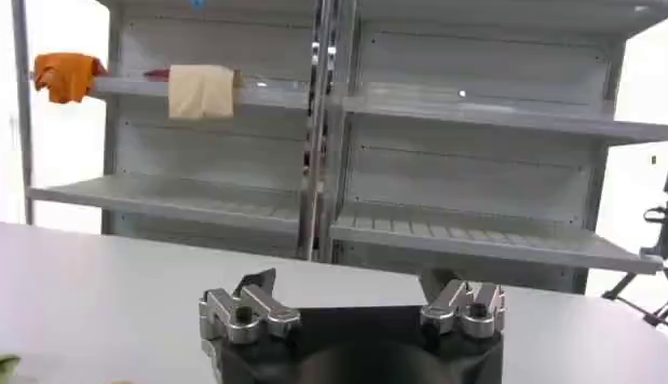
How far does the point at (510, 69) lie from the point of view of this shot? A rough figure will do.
1.3 meters
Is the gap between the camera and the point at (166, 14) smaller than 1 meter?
no
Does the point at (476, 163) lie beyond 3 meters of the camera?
no
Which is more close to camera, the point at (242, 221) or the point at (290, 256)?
the point at (242, 221)
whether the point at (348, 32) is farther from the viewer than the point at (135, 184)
no
